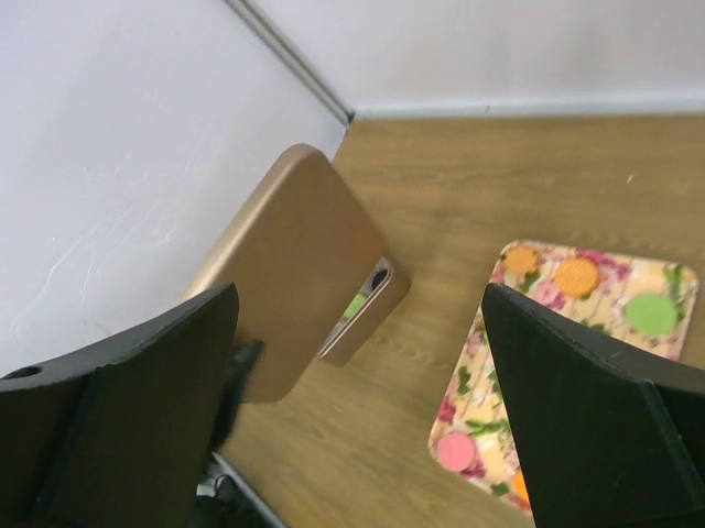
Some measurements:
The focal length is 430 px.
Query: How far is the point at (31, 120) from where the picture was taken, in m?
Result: approximately 0.600 metres
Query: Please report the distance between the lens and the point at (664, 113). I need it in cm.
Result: approximately 53.1 centimetres
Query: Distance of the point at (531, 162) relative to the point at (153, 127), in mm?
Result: approximately 613 millimetres
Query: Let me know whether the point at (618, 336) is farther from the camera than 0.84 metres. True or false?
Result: false
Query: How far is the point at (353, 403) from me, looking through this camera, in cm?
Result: approximately 63.9 centimetres
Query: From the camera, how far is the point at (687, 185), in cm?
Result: approximately 50.4 centimetres
